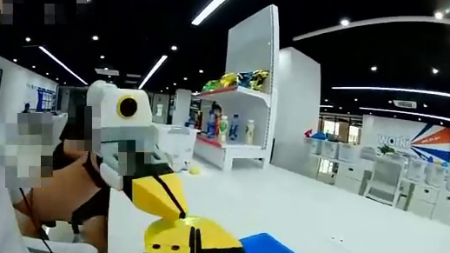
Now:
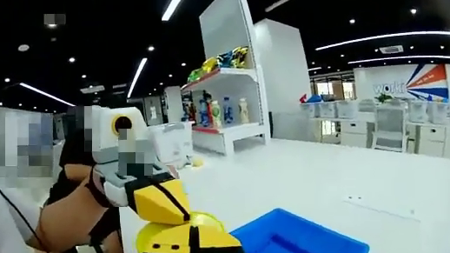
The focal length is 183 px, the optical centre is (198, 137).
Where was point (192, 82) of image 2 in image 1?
[207, 91]
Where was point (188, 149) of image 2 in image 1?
[188, 155]
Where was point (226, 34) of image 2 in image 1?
[251, 54]
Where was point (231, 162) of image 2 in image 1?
[227, 178]
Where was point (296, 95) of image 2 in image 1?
[303, 128]
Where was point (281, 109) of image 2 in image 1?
[286, 139]
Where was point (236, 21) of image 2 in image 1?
[264, 43]
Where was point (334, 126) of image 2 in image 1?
[332, 166]
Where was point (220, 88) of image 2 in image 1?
[232, 104]
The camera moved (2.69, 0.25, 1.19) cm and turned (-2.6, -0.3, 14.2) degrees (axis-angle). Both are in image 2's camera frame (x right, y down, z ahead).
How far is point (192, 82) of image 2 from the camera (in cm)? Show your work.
In image 1: (207, 91)
Lens distortion: small
With the camera's turn undone = (207, 91) rotated by (2.6, 0.3, -14.2) degrees = (195, 81)
Disparity in x = 195 - 192 = 3 px, too small to triangulate
Depth by eye: about 145.3 cm
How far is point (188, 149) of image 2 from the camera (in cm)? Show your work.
In image 1: (188, 155)
Lens distortion: small
With the camera's turn undone = (188, 155) rotated by (2.6, 0.3, -14.2) degrees = (193, 149)
Disparity in x = 193 - 188 = 5 px, too small to triangulate
Depth by eye: about 117.8 cm
